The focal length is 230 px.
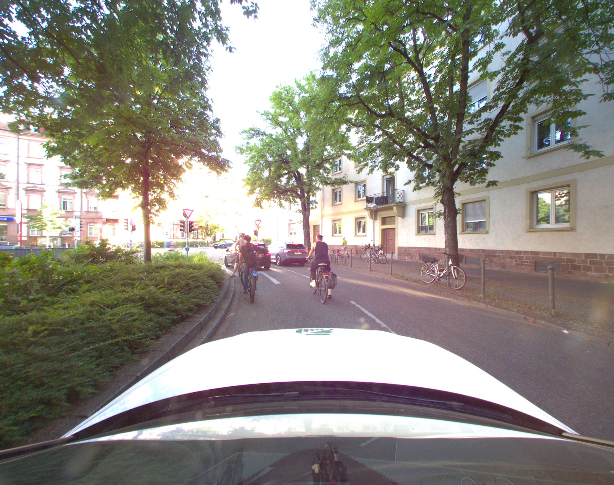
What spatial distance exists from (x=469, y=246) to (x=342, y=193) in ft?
39.6

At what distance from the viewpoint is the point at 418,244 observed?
1505 centimetres

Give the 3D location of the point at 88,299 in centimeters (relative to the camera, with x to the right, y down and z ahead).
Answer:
(-307, 80, 317)

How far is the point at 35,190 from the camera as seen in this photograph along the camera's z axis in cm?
3238

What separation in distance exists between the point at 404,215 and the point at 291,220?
1158 centimetres

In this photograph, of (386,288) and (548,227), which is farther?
(548,227)

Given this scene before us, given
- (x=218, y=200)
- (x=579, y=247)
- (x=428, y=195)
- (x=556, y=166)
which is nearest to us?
(x=579, y=247)

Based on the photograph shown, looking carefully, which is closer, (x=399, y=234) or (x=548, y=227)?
(x=548, y=227)

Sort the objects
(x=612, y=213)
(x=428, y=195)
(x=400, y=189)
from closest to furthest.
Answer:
1. (x=612, y=213)
2. (x=428, y=195)
3. (x=400, y=189)

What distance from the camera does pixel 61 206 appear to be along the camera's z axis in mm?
33610

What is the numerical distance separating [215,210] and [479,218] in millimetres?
46980

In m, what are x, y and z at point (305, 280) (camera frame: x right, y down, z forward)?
(-0.21, 1.52, 8.91)

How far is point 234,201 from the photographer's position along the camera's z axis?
6331cm

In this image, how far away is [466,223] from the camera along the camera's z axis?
1232 centimetres

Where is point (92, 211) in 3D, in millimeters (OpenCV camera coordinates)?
(-32851, -4393, 34511)

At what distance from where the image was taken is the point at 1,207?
31.1 meters

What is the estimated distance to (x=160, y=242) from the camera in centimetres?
3945

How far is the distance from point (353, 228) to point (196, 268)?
52.5 feet

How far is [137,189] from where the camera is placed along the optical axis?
1025 centimetres

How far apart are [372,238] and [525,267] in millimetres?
10040

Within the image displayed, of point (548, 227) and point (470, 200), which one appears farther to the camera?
point (470, 200)

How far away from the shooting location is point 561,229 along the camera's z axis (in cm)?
845

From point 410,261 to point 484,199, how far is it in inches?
211
